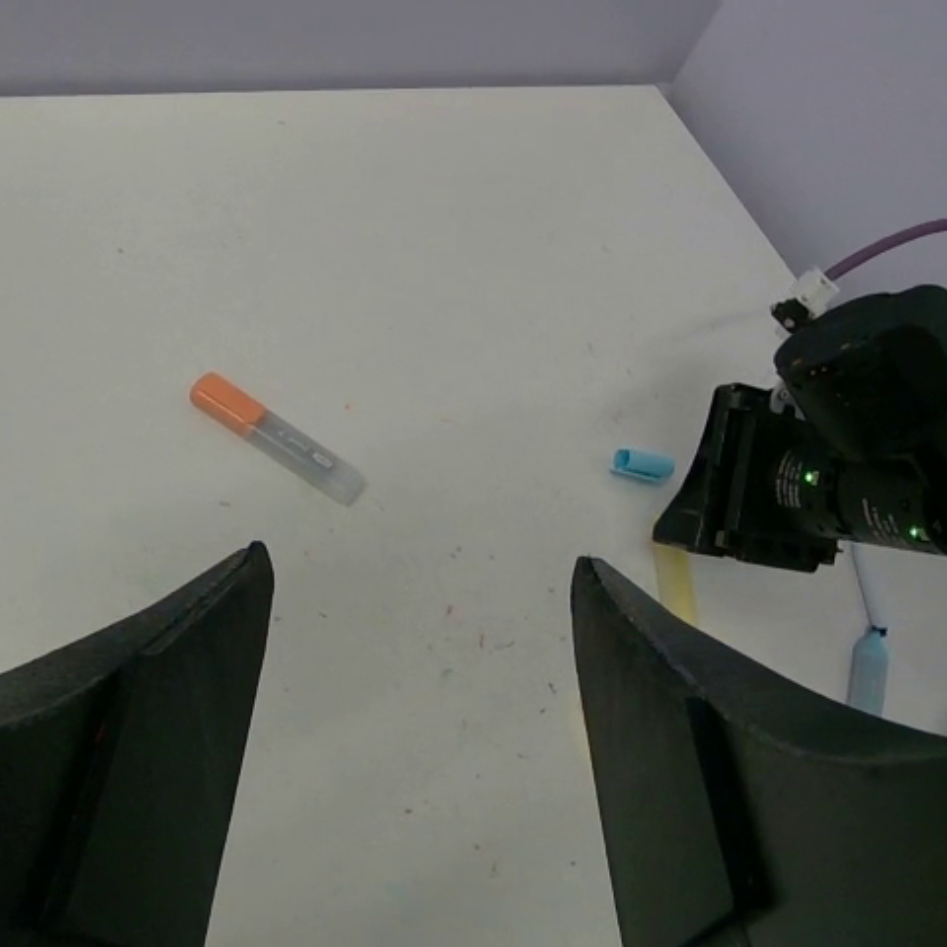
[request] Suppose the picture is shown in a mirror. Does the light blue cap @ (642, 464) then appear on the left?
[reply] Yes.
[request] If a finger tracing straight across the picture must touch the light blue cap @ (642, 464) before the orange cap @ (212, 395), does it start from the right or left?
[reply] Right.
